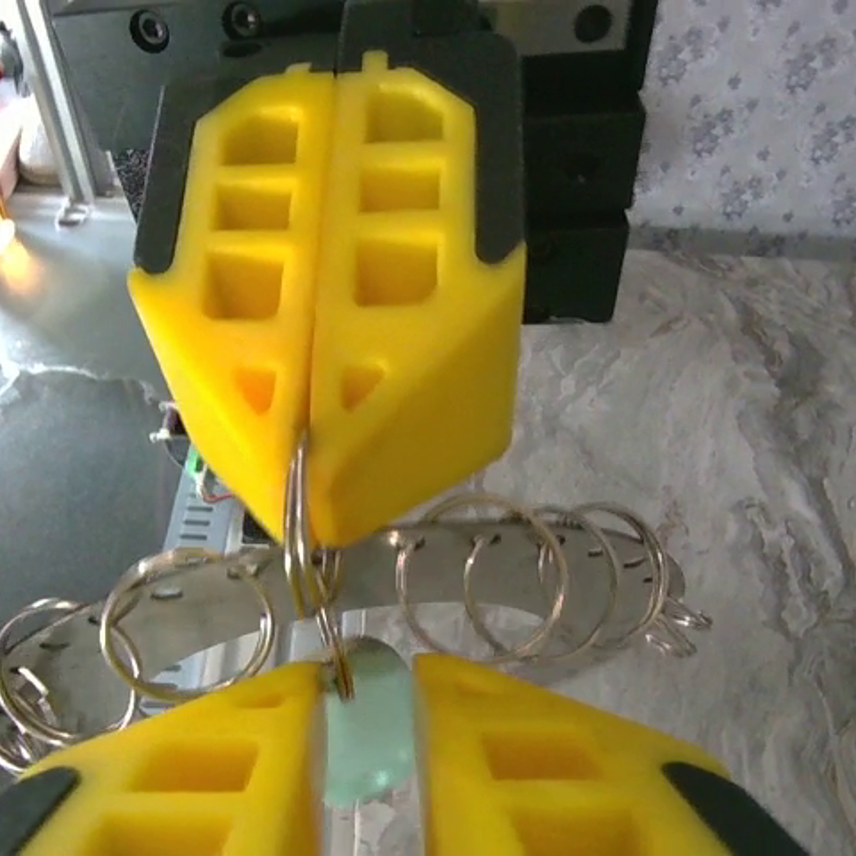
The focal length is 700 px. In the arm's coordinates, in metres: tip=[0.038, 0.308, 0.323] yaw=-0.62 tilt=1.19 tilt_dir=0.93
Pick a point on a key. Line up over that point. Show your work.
Key: at (368, 735)
Going straight down, the gripper lands at: (369, 698)
Gap right in the image: about 0.000 m
Gap up in the image: about -0.004 m
Image right, in the arm's axes = (cos(yaw), sin(yaw)) = (cos(-0.62), sin(-0.62)) = (0.814, -0.581)
Image up, in the arm's axes = (-sin(yaw), cos(yaw)) = (0.581, 0.814)
Move = gap right * image right + gap up * image up = 0.000 * (0.814, -0.581) + (-0.004) * (0.581, 0.814) = (-0.002, -0.003) m
Goal = tip + move = (0.038, 0.308) + (-0.002, -0.003) = (0.036, 0.305) m
Length of the move = sqrt((-0.002)^2 + (-0.003)^2) = 0.004 m
Lined up before the move (within 0.02 m)? 0.004 < 0.02, so yes
